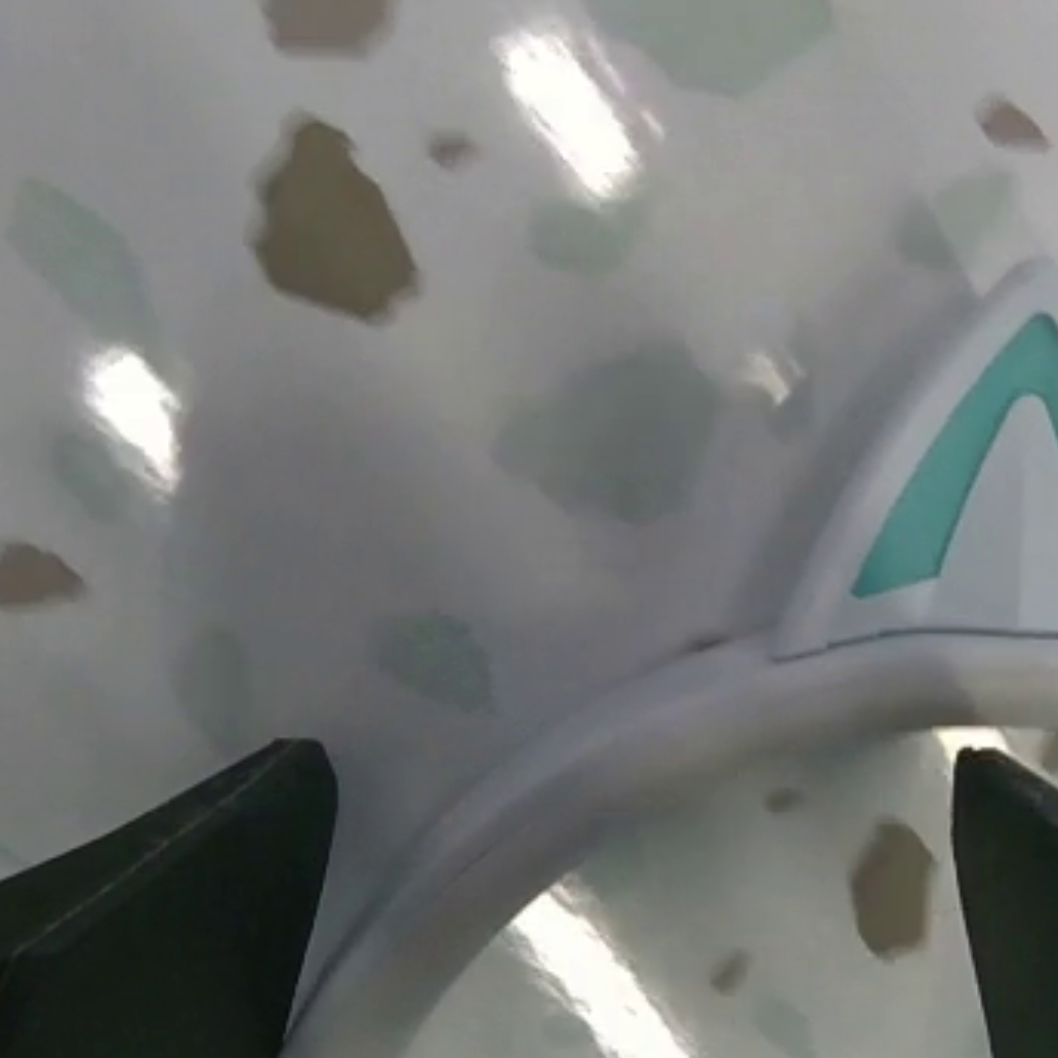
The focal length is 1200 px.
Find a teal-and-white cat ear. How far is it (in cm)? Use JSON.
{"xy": [1025, 502], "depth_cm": 15.1}
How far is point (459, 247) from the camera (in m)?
0.14
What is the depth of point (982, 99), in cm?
14.7
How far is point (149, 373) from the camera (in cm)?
13.8
